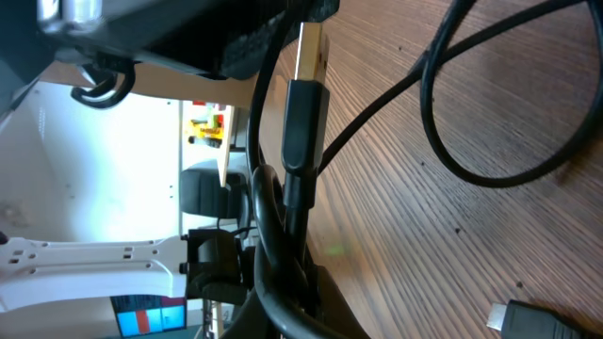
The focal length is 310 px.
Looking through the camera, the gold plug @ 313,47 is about 0.085 m away.
